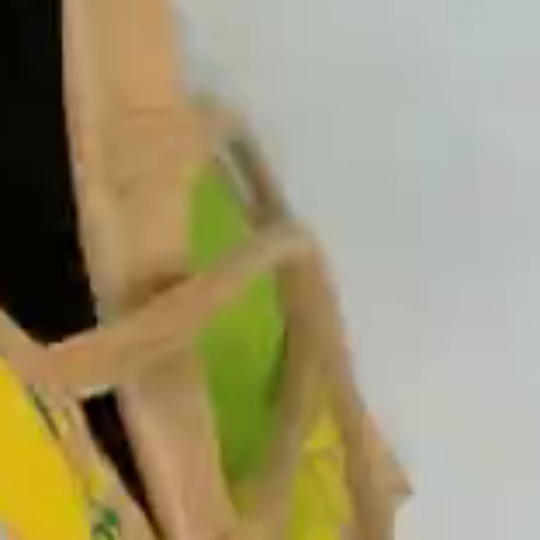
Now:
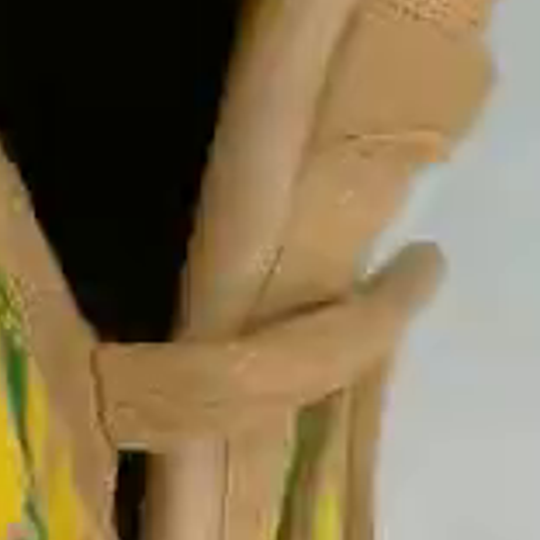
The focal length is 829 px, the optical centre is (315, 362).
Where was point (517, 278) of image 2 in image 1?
[437, 217]
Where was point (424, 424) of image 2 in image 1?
[411, 359]
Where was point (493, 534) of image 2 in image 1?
[509, 428]
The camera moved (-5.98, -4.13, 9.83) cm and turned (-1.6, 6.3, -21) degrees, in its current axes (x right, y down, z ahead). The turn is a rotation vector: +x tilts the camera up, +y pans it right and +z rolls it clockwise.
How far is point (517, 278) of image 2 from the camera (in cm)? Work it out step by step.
Match in image 1: (437, 217)
Lens distortion: small
With the camera's turn undone = (437, 217) rotated by (1.6, -6.3, 21) degrees = (395, 232)
Shift in x = 395 − 517 = -122 px
Pixels from centre = 395 − 315 = 80 px
Depth = (focal length × move right − pixels from centre × move ahead) / shift = (829 × (-5.98) − 80 × 9.83) / (-122) = (-4957.42 − 786.4) / (-122) = -5743.82 / (-122) = 47.1 cm
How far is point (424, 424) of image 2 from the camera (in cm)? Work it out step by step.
Match in image 1: (411, 359)
Lens distortion: small
With the camera's turn undone = (411, 359) rotated by (1.6, -6.3, 21) degrees = (320, 354)
Shift in x = 320 − 424 = -104 px
Pixels from centre = 320 − 315 = 5 px
Depth = (focal length × move right − pixels from centre × move ahead) / shift = (829 × (-5.98) − 5 × 9.83) / (-104) = (-4957.42 − 49.15) / (-104) = -5006.57 / (-104) = 48.1 cm
